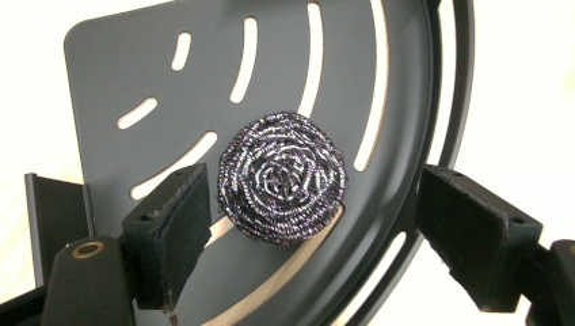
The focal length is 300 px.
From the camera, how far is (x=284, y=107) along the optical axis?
0.565 ft

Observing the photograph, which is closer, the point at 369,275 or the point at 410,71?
the point at 369,275

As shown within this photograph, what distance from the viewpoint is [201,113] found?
171 mm

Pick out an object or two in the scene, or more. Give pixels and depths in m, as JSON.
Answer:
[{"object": "round steel-wool scourer", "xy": [282, 175], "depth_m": 0.123}, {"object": "dark quarter-round tray", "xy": [122, 61], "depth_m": 0.175}]

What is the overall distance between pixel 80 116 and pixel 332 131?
14.6cm

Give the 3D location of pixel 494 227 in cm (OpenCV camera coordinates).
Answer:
(4.8, 1.5, 6.7)

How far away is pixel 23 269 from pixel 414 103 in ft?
0.761

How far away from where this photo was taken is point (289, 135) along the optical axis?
0.419ft

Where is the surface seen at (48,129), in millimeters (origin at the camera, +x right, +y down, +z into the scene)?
(-137, -19, 167)

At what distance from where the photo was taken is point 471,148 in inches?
6.73

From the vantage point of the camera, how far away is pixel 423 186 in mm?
95

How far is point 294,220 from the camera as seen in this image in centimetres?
12.2

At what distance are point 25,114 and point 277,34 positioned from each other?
0.154m

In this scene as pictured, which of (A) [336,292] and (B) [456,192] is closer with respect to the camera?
(B) [456,192]

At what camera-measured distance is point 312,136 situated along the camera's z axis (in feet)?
0.426

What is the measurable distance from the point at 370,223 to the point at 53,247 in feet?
0.495

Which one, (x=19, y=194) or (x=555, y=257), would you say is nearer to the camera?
(x=555, y=257)

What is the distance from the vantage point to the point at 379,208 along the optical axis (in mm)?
161
